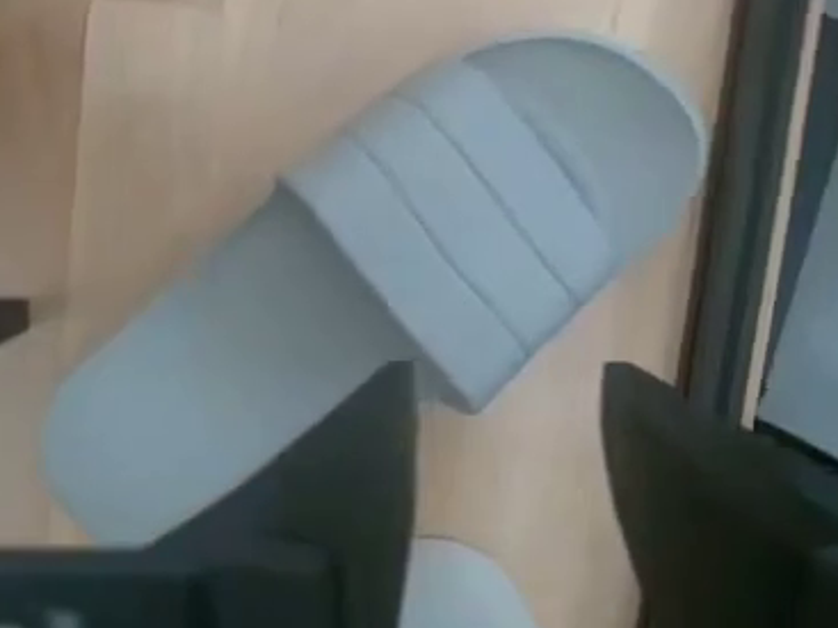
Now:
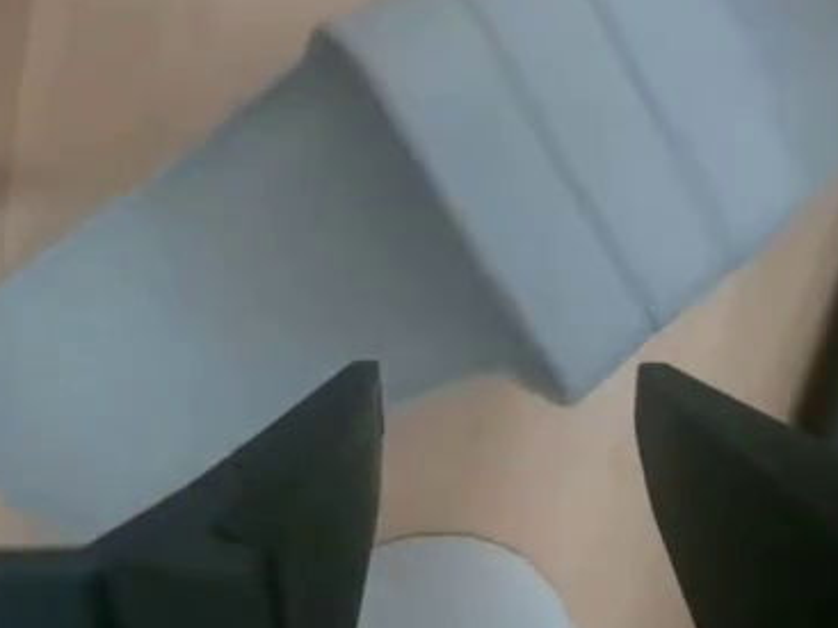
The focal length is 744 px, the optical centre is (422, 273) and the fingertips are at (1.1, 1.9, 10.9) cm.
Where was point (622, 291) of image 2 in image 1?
[505, 333]
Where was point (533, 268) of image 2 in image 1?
[436, 323]
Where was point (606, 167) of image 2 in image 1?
[476, 252]
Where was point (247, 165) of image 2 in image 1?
[238, 274]
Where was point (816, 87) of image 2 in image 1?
[630, 177]
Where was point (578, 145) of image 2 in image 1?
[455, 239]
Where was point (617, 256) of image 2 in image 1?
[492, 310]
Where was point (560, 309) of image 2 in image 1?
[458, 348]
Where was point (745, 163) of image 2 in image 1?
[573, 237]
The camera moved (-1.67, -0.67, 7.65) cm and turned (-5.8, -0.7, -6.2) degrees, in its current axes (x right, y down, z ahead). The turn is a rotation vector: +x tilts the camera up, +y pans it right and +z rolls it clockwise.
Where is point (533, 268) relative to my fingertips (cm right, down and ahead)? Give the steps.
Match in image 1: (436, 323)
Lens distortion: small
Corrected for the turn = (436, 323) rotated by (5.8, 0.7, 6.2) degrees = (444, 249)
Disparity in x = 444 - 533 = -89 px
Pixels from centre = 444 - 422 = 22 px
Depth = (focal length * move right - pixels from centre * move ahead) / disparity = (744 * (-1.67) - 22 * 7.65) / (-89) = (-1242.48 - 168.3) / (-89) = -1410.78 / (-89) = 15.9 cm
Right of the camera = (x - centre x) * depth / focal length = (533 - 422) * 15.9 / 744 = 2.4 cm
Down from the camera = (y - centre y) * depth / focal length = (268 - 273) * 15.9 / 744 = -0.1 cm
From the fingertips = (right, down, depth) - fingertips = (2.4, -0.1, 15.9) - (1.1, 1.9, 10.9) = (1.3, -2.0, 5.0) cm
Would the fingertips close on that exact spot? no
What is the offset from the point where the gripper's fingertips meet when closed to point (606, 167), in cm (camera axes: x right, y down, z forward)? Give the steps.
Match in image 1: (476, 252)
Lens distortion: small
Corrected for the turn = (476, 252) rotated by (5.8, 0.7, 6.2) degrees = (492, 183)
Disparity in x = 492 - 606 = -114 px
Pixels from centre = 492 - 422 = 70 px
Depth = (focal length * move right - pixels from centre * move ahead) / disparity = (744 * (-1.67) - 70 * 7.65) / (-114) = (-1242.48 - 535.5) / (-114) = -1777.98 / (-114) = 15.6 cm
Right of the camera = (x - centre x) * depth / focal length = (606 - 422) * 15.6 / 744 = 3.9 cm
Down from the camera = (y - centre y) * depth / focal length = (167 - 273) * 15.6 / 744 = -2.2 cm
From the fingertips = (right, down, depth) - fingertips = (3.9, -2.2, 15.6) - (1.1, 1.9, 10.9) = (2.8, -4.1, 4.7) cm
Would the fingertips close on that exact spot? no
